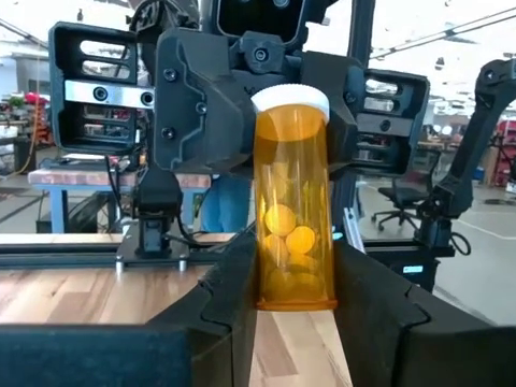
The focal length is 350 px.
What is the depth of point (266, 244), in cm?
9.6
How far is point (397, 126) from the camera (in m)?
0.175
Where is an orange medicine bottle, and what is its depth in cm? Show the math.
Location: (295, 204)
Edge pixels: (290, 85), (296, 309)
Apparent span = √((296 - 290)² + (309 - 85)²) = 224 px
Real span ≈ 6.6 cm
Depth = focal length × real span / apparent span = 350 × 6.6 / 224 = 10.3 cm
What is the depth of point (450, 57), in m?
4.388
